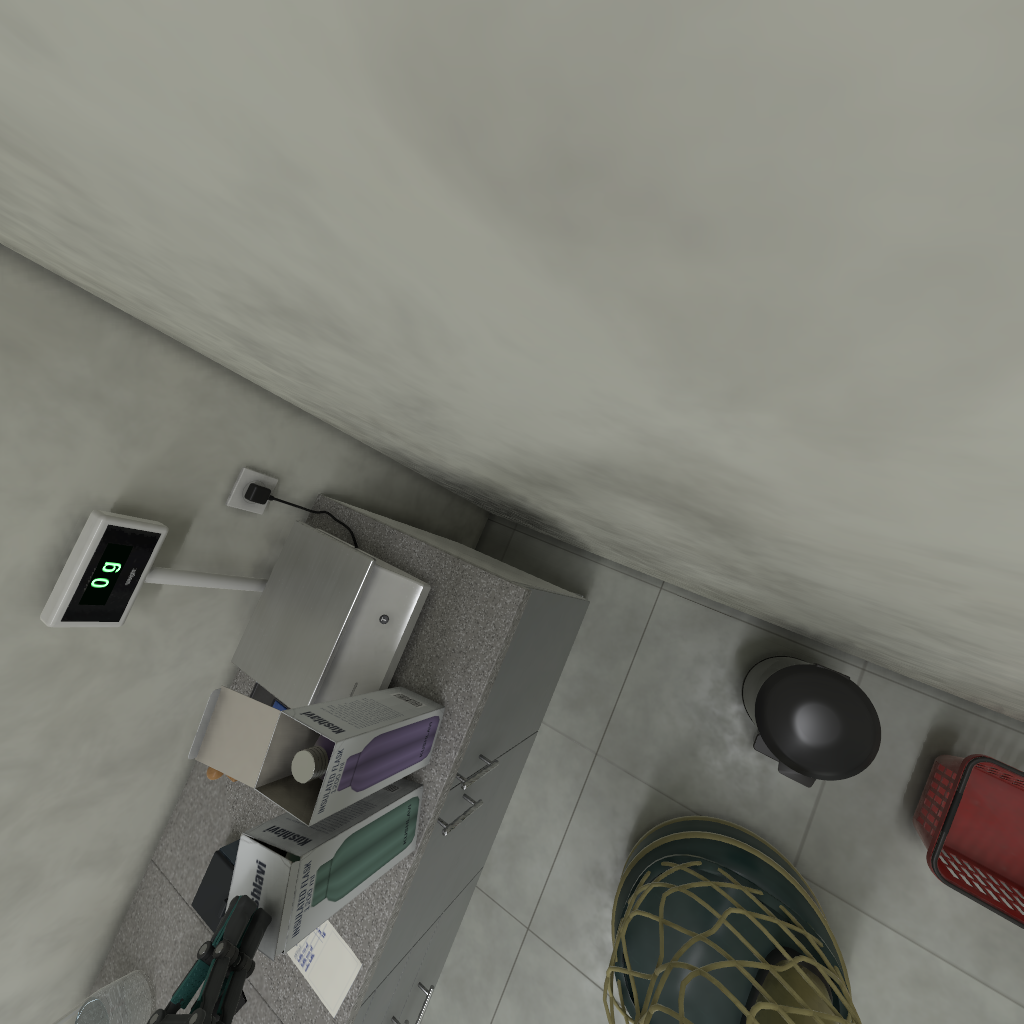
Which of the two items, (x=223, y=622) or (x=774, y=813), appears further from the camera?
(x=774, y=813)

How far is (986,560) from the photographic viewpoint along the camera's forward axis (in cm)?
26.4

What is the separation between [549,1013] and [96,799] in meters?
1.468

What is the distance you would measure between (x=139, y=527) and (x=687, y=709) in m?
1.509

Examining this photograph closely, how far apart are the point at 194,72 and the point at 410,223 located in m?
0.075

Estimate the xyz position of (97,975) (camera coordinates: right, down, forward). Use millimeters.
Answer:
(-919, 1028, 1013)

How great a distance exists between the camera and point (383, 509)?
1.319 m

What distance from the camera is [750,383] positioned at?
18.7cm

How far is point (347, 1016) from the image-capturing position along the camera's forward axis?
0.795 meters

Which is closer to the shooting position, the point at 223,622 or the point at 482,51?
the point at 482,51

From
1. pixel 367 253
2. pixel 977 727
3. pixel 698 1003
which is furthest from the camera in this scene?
pixel 977 727

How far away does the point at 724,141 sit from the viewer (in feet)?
0.328

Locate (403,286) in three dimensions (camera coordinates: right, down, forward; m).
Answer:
(-0.055, -0.114, 0.230)

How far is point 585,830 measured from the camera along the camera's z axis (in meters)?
1.502

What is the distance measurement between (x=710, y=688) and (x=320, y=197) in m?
1.621

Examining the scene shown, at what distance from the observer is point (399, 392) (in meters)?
0.459

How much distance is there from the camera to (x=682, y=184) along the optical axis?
0.114 metres

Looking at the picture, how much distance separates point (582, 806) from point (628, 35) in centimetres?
180.3

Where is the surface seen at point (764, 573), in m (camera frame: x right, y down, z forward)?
(0.338, 0.082, 0.611)

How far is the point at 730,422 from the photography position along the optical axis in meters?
0.228

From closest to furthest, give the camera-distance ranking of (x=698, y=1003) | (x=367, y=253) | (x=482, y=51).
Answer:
(x=482, y=51), (x=367, y=253), (x=698, y=1003)

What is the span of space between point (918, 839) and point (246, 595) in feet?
5.957
